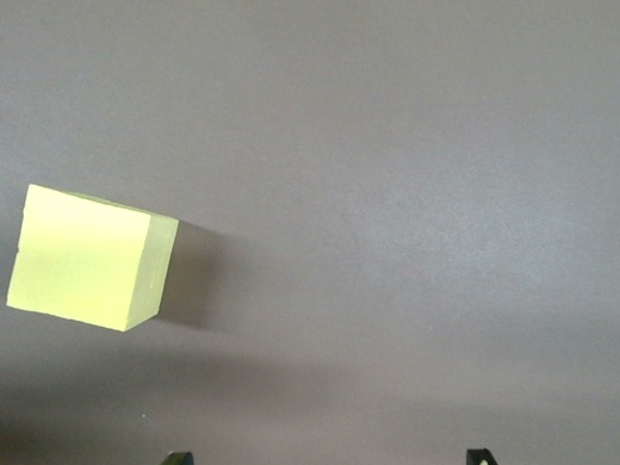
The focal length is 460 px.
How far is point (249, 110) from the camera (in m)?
0.294
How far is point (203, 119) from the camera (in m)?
0.291
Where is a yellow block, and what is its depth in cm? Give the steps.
Position in the image: (93, 255)
Endpoints: (78, 320), (104, 200)
Span in the image = √((104 − 78)² + (320 − 200)²) = 123 px
Real span ≈ 6.4 cm
Distance = focal length × real span ÷ span in the image = 460 × 6.4 ÷ 123 = 23.9 cm
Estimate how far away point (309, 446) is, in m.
0.320
